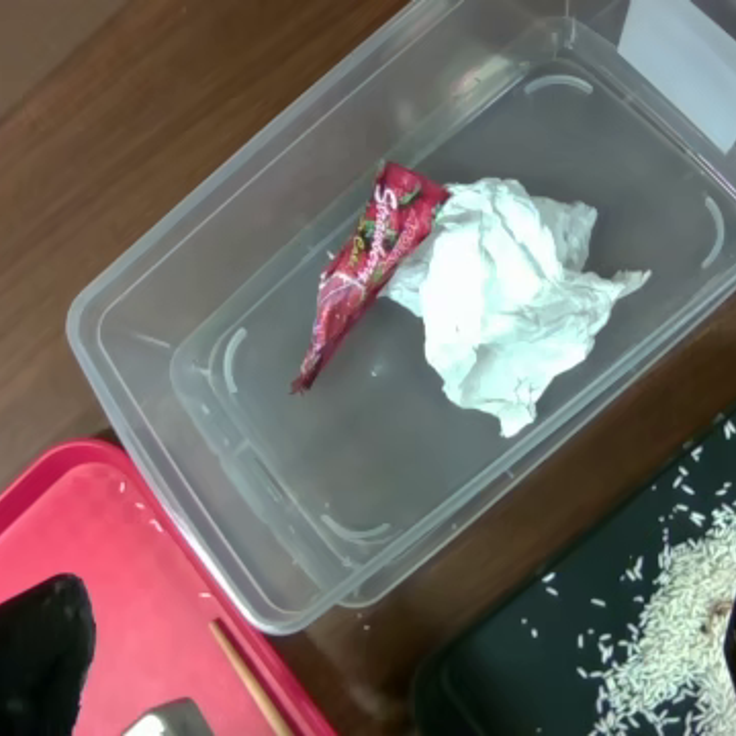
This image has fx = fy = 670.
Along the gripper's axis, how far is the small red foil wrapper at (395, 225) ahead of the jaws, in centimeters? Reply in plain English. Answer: In the gripper's forward direction, the gap from the tips to the small red foil wrapper at (395, 225) measures 28.2 cm.
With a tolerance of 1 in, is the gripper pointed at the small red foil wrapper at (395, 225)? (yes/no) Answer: yes
